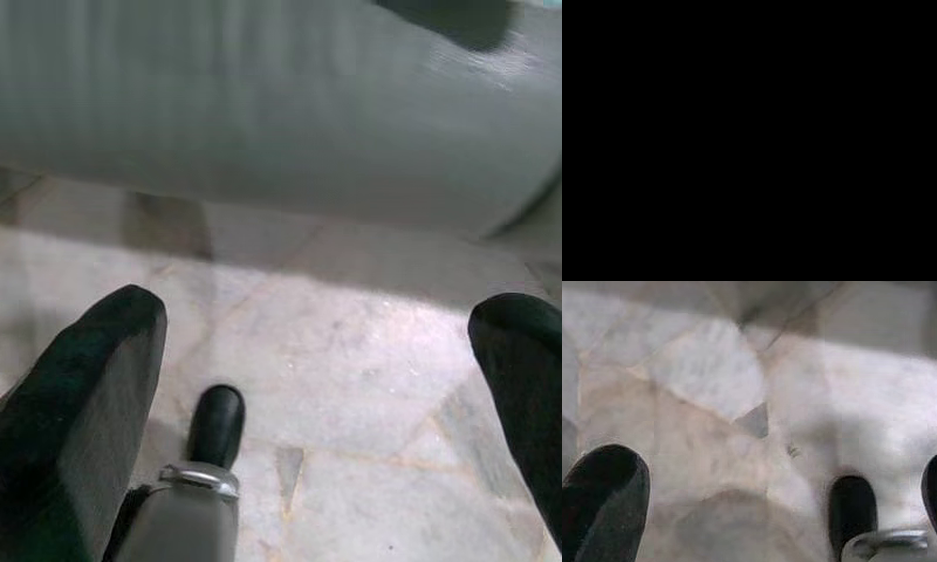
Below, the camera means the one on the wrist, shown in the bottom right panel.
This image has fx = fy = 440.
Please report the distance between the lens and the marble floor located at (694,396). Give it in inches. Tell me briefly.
I'd estimate 26.3 inches.

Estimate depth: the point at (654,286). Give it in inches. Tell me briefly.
The point at (654,286) sits about 27.1 inches away.

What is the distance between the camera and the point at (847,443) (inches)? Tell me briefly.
I'd estimate 24.5 inches.

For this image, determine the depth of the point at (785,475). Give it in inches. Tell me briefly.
Roughly 25.2 inches.

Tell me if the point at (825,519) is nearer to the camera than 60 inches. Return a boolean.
true

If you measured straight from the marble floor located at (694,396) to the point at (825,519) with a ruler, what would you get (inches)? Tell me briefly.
About 10.7 inches apart.

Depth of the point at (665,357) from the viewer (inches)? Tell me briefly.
I'd estimate 26.7 inches.

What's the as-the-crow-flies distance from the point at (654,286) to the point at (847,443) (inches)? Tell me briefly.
Just about 15.0 inches.

